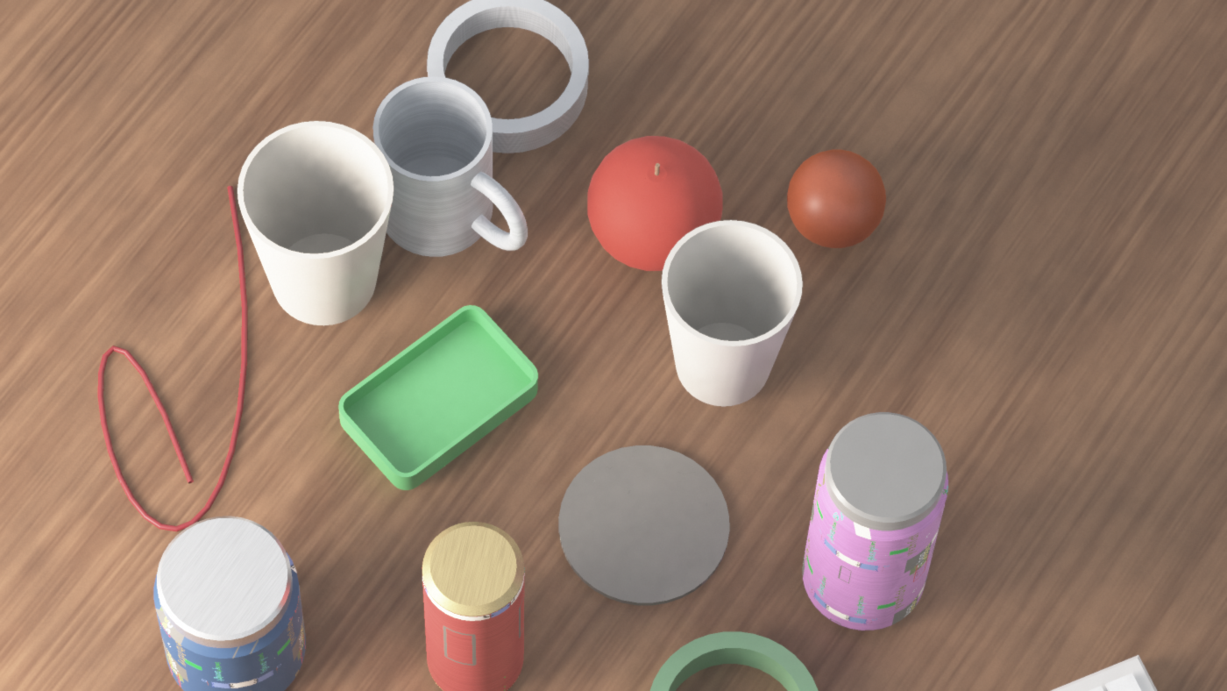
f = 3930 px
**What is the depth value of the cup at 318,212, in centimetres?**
I'd estimate 225 cm.

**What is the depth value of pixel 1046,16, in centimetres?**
I'd estimate 235 cm.

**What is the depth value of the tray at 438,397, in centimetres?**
I'd estimate 223 cm.

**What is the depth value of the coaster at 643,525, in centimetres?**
I'd estimate 219 cm.

